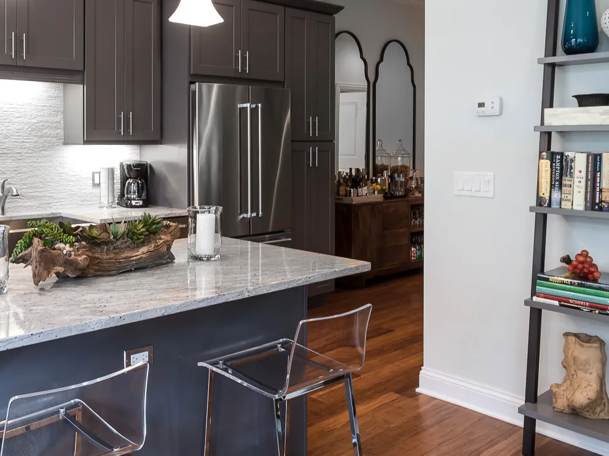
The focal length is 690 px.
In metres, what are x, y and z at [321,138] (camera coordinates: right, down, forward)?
(0.12, -0.71, 5.51)

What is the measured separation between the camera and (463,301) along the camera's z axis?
3.58m

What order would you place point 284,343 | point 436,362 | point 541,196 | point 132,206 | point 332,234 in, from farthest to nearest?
1. point 332,234
2. point 132,206
3. point 436,362
4. point 541,196
5. point 284,343

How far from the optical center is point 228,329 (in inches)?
94.6

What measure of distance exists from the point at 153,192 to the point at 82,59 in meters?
1.07

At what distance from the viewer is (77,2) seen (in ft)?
13.3

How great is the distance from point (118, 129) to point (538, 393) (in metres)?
2.84

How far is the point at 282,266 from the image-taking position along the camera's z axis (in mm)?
2454

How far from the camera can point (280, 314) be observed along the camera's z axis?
2608 millimetres

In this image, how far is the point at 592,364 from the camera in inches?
117

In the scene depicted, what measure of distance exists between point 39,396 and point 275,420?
3.40 feet

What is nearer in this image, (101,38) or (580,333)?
(580,333)

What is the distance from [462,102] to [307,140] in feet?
6.71

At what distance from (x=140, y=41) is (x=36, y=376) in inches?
120

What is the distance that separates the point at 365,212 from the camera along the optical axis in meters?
6.30

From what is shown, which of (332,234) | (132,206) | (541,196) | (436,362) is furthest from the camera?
(332,234)

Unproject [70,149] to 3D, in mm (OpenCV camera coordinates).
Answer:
(-1567, -527, 4460)

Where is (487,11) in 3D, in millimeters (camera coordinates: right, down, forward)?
(850, -1026, 3338)

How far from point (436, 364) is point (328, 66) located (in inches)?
107

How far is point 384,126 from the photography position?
23.8 feet

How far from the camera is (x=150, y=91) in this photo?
452 cm

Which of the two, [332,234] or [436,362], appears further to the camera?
[332,234]

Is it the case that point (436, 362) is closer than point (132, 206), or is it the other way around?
point (436, 362)
